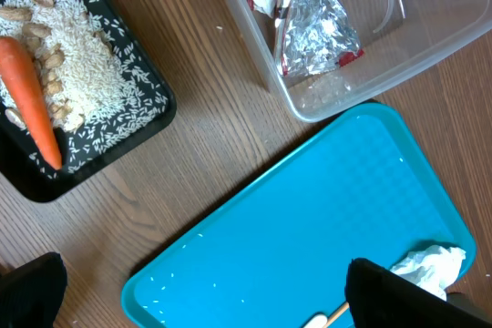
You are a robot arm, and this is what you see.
Operator: Is the gripper positioned right of where the foil wrapper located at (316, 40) is? Return JSON.
Robot: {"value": false}
Operator: To place the black tray located at (8, 147) at the horizontal centre of the image, should we move it left or right? Return JSON.
Robot: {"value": "right"}
Operator: If the rice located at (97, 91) were picked up and set down at the carrot, which way would it have moved across the image: left or right? Return JSON.
Robot: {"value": "left"}
Operator: If someone slid the black tray located at (8, 147) over to the carrot, would it travel up or down in the frame? Return JSON.
Robot: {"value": "up"}
Operator: Vertically in the frame, which direction is the black tray located at (8, 147) from the foil wrapper: down or up? Return JSON.
Robot: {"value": "down"}
Operator: If the gripper moves 50 centimetres forward, will its fingertips overshoot the foil wrapper? Return JSON.
Robot: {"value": true}
Operator: To get to the black tray located at (8, 147), what vertical direction in the photo does the rice need to move in? Return JSON.
Robot: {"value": "down"}
